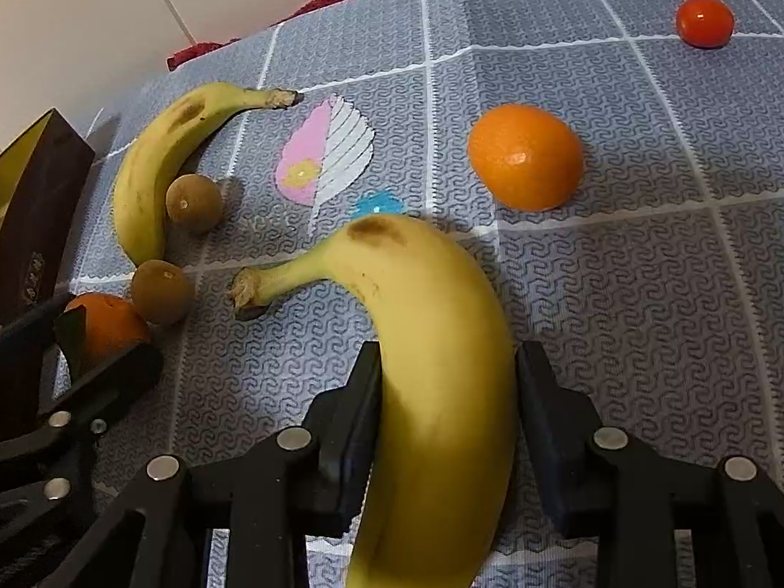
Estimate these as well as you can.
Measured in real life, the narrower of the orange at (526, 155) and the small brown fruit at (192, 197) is the small brown fruit.
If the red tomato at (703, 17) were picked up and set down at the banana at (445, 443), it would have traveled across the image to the left.
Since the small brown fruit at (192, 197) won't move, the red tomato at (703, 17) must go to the left in the image to meet it.
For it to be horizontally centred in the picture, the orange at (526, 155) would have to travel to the left.
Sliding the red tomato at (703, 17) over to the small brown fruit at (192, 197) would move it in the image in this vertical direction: down.
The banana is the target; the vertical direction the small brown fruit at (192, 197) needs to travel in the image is down.
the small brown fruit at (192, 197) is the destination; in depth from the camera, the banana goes farther
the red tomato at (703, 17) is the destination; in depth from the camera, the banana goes farther
